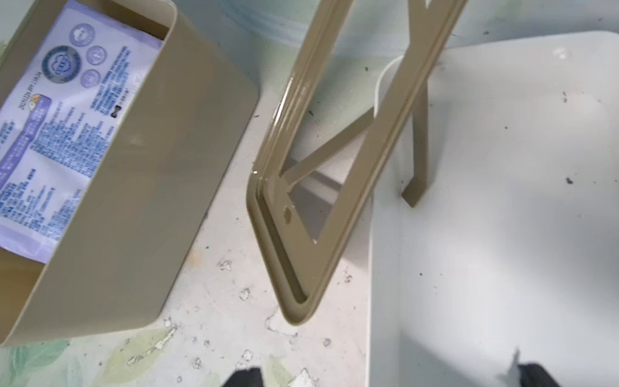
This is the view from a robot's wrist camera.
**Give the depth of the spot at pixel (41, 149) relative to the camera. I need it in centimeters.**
26.9

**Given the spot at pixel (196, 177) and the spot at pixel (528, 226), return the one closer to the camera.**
spot at pixel (528, 226)

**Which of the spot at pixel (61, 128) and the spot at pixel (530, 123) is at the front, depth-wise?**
spot at pixel (530, 123)

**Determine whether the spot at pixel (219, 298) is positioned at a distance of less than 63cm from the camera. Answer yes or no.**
yes

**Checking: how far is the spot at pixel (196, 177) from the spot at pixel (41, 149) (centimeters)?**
8.6

